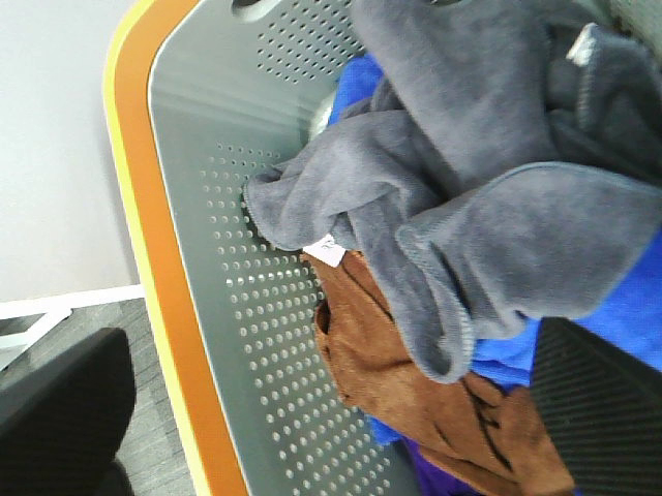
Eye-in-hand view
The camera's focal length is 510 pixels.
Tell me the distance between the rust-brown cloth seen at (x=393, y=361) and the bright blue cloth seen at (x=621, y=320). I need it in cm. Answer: Estimated: 13.7cm.
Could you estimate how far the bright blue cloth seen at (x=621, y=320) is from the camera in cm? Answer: The camera is 26.2cm from the bright blue cloth seen at (x=621, y=320).
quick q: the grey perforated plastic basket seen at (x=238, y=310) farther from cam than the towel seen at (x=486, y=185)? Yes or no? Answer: Yes.
